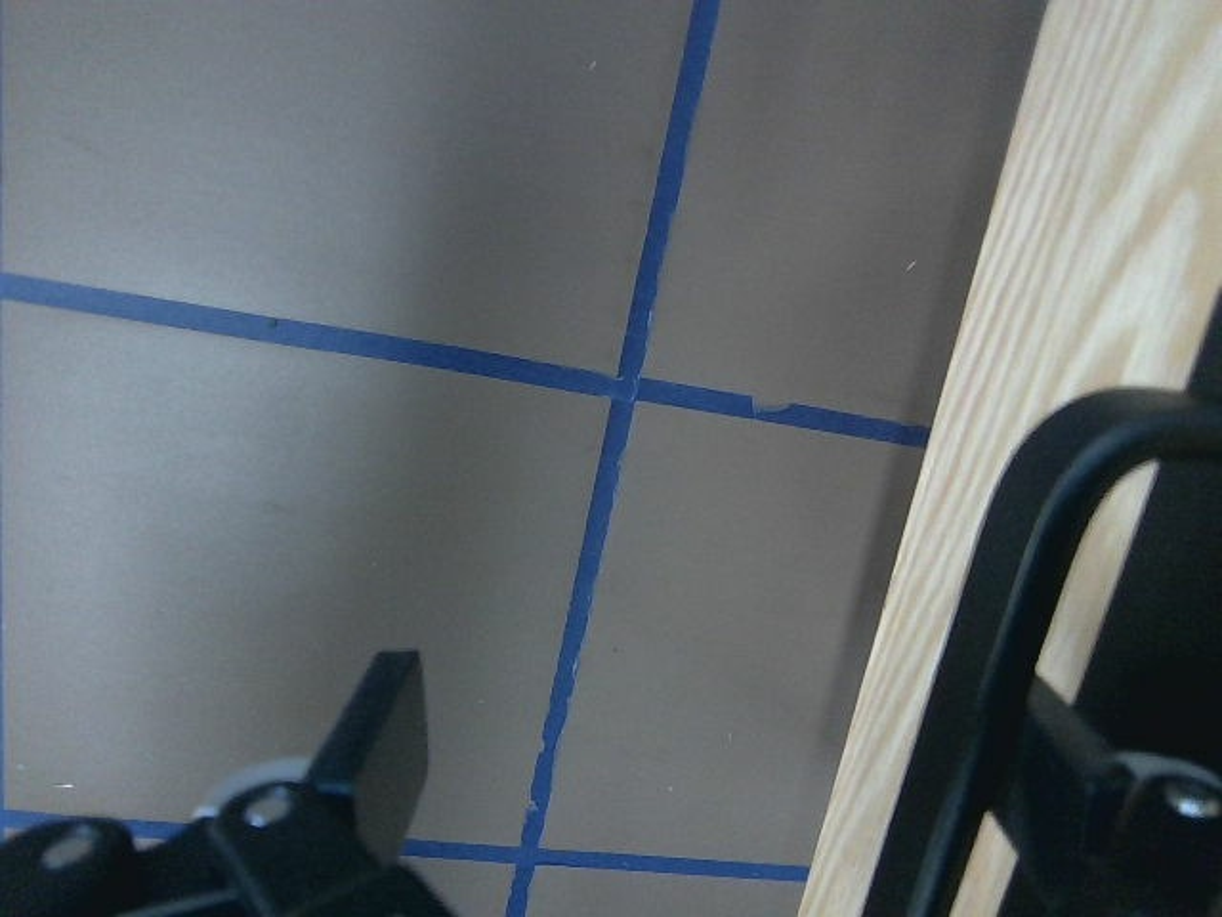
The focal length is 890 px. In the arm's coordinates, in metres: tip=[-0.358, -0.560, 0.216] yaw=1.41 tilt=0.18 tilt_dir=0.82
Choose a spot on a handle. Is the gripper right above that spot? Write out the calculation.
Handle: at (1005, 572)
Spot straight below the gripper: (584, 393)
Offset right in the picture ≈ 0.037 m
Offset up in the picture ≈ 0.031 m (measured in the arm's xy plane; from this camera angle, the point appears below the landing spot)
Picture right, in the arm's axes = (cos(yaw), sin(yaw)) = (cos(1.41), sin(1.41)) = (0.160, 0.987)
Picture up, in the arm's axes = (-sin(yaw), cos(yaw)) = (-0.987, 0.160)
Move = offset right · picture right + offset up · picture up = 0.037 · (0.160, 0.987) + 0.031 · (-0.987, 0.160) = (-0.025, 0.041) m
New position = tip + move = (-0.358, -0.560) + (-0.025, 0.041) = (-0.383, -0.519) m
Length of the move = √((-0.025)² + 0.041²) = 0.048 m
Lined up (within 0.02 m)? 0.048 ≥ 0.02, so no
